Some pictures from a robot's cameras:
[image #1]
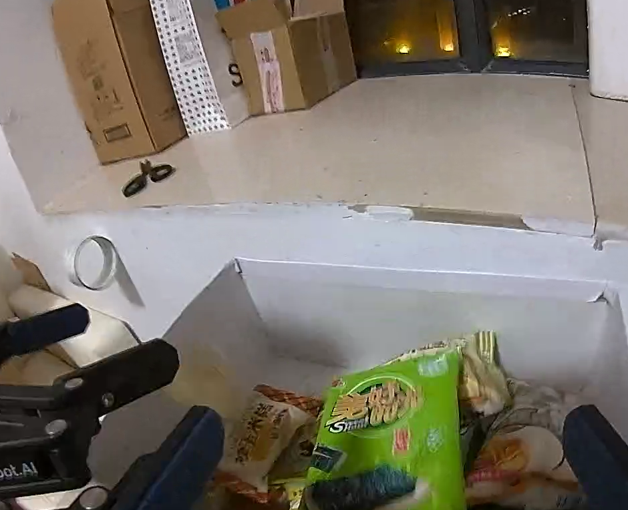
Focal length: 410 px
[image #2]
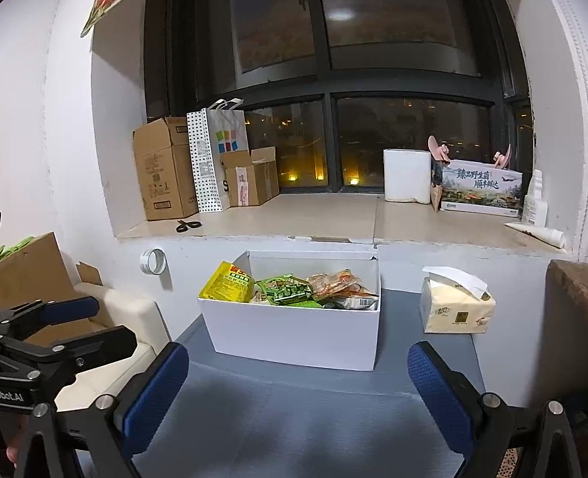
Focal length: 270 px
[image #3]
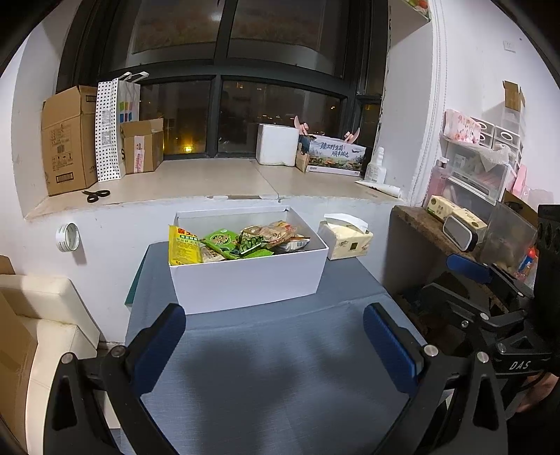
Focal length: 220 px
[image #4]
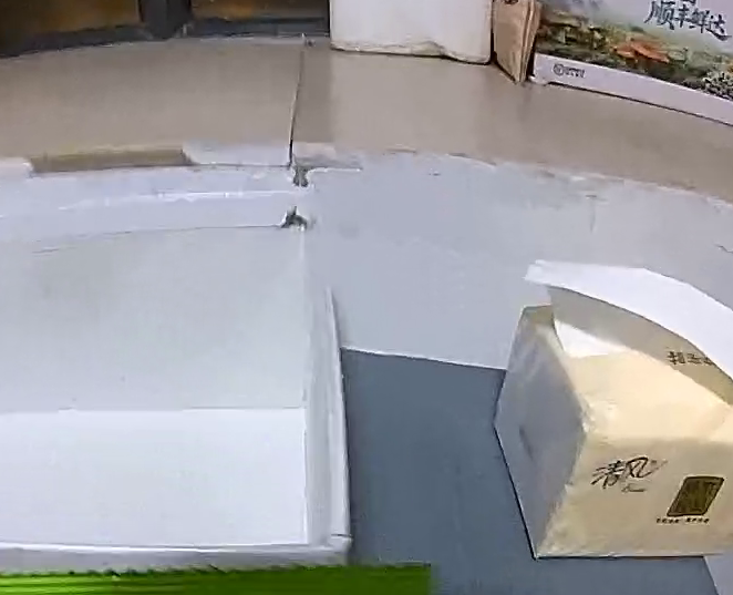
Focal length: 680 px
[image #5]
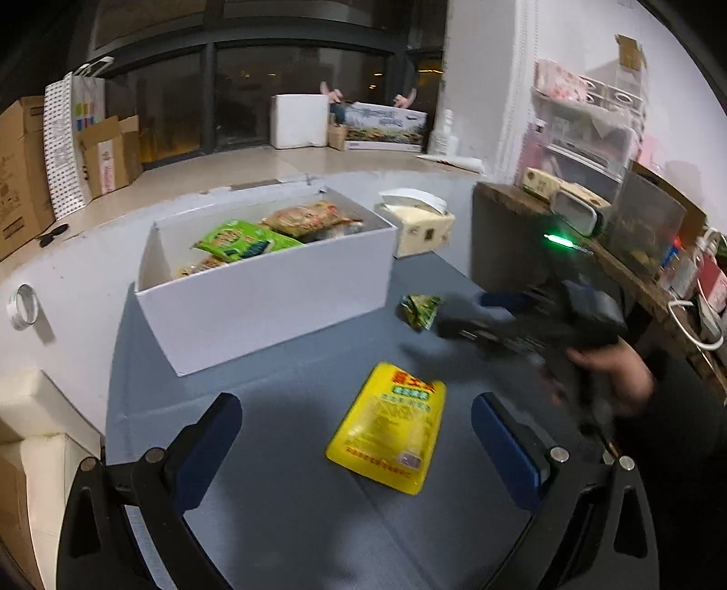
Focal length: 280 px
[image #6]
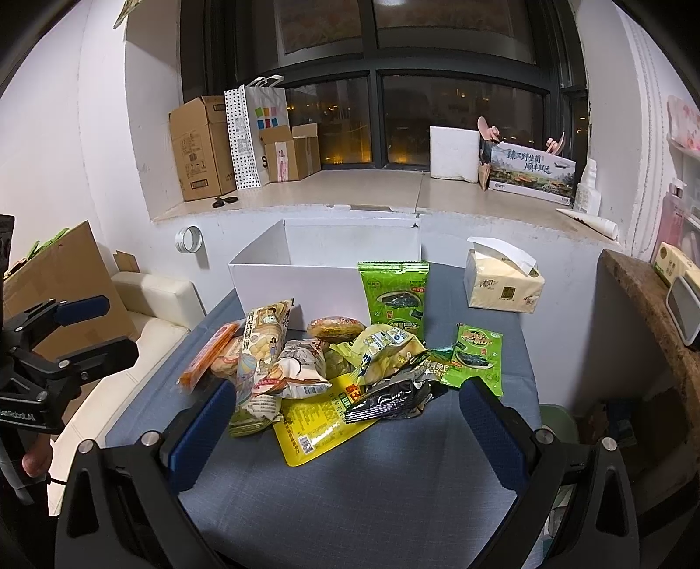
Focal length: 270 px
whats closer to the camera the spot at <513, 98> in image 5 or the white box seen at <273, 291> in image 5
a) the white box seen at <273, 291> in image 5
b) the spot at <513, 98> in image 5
a
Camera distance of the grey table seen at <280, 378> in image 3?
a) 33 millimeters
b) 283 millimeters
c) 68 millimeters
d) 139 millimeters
b
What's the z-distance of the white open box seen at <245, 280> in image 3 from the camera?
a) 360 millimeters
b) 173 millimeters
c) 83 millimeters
a
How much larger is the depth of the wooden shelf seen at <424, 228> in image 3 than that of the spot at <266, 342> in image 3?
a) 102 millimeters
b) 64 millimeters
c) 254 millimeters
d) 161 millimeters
c
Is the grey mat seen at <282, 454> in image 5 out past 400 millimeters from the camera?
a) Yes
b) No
b
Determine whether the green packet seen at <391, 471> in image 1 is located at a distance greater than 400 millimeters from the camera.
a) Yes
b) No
b
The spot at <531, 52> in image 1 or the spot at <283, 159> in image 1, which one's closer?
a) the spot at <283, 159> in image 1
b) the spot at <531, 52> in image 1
a
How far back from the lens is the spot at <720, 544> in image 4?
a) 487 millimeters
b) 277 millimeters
b
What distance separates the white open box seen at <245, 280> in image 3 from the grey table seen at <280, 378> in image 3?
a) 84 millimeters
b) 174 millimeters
b
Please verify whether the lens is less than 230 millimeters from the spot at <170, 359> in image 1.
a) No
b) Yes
b
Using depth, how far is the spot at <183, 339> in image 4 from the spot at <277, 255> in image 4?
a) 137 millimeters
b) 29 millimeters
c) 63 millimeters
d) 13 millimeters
c
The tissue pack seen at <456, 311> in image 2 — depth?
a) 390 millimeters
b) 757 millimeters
a
